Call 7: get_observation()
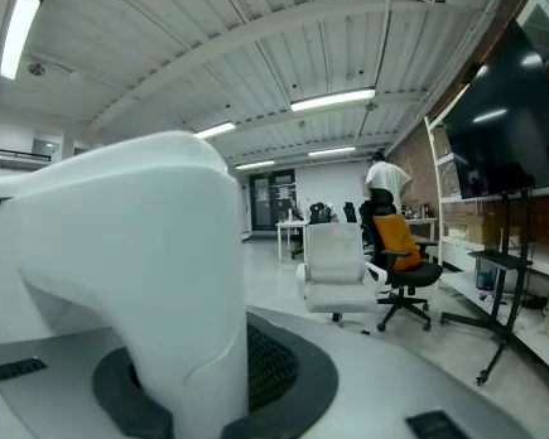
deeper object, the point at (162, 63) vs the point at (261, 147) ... the point at (261, 147)
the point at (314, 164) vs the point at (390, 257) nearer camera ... the point at (390, 257)
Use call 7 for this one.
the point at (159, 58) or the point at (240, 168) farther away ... the point at (240, 168)
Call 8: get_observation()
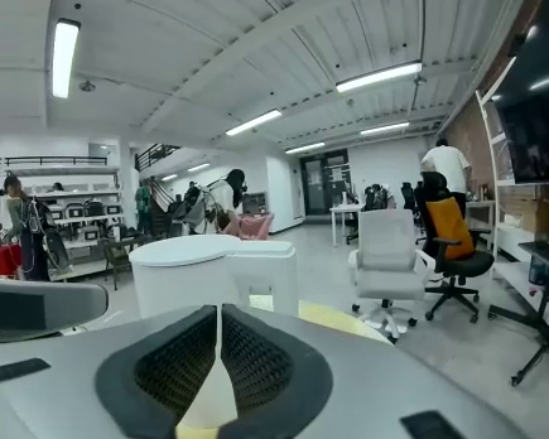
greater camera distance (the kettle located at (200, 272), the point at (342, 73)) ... the point at (342, 73)
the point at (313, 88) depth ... 3.08 m
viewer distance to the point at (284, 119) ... 4.19 m
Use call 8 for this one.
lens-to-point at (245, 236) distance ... 2.25 m
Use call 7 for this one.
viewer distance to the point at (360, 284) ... 1.46 m
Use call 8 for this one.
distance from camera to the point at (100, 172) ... 2.52 m
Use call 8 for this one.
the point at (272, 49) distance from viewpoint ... 1.96 m
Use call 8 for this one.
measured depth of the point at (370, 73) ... 2.15 m
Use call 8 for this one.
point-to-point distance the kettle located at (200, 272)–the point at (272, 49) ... 2.84 m
